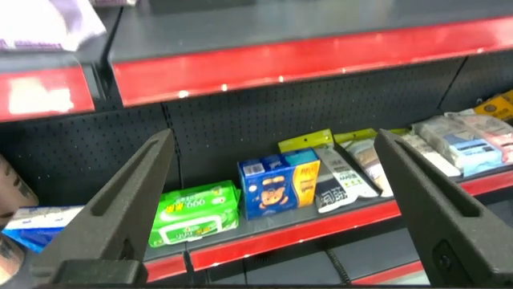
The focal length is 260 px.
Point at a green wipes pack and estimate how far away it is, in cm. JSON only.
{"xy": [196, 209], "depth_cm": 49.4}
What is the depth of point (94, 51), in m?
0.264
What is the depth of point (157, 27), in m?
0.308
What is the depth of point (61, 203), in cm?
69.5
